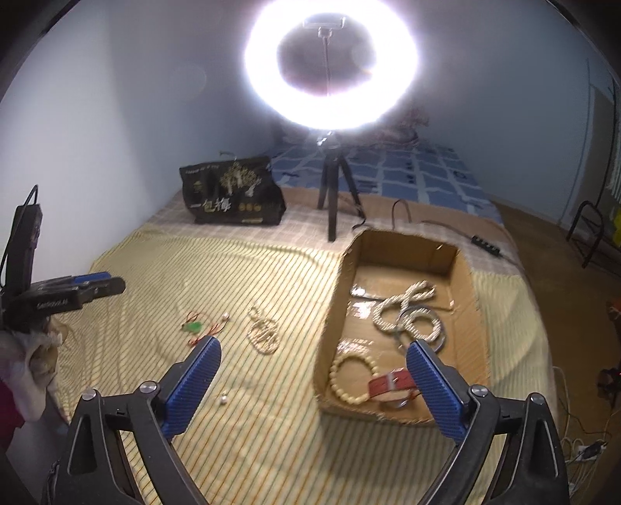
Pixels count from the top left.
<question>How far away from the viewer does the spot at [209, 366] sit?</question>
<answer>The camera is 9.6 centimeters from the spot at [209, 366].</answer>
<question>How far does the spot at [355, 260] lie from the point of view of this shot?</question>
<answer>36.3 centimeters, roughly.</answer>
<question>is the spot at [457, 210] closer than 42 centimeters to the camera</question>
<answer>No.</answer>
